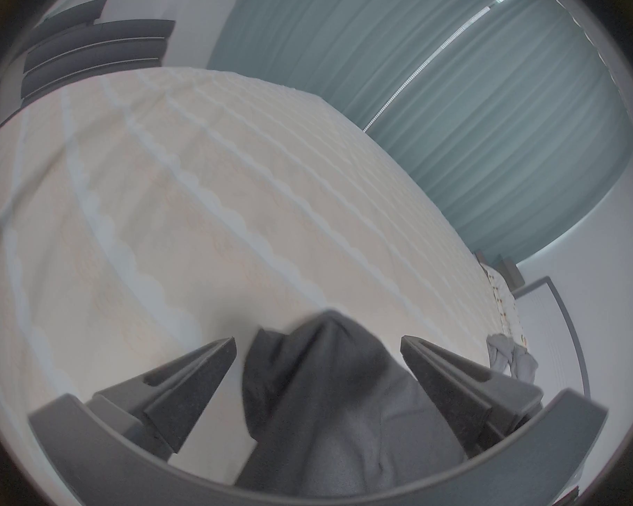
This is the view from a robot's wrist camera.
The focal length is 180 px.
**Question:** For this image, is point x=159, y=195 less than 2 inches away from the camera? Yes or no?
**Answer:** No

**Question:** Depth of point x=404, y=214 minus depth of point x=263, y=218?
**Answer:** Approximately 9.3 inches

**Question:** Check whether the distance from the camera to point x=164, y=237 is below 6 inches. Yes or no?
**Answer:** Yes

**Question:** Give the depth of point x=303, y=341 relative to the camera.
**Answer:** Approximately 4.2 inches

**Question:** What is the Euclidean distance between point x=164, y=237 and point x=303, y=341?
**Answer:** Approximately 4.4 inches

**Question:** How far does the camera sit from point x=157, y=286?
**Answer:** Approximately 3.1 inches

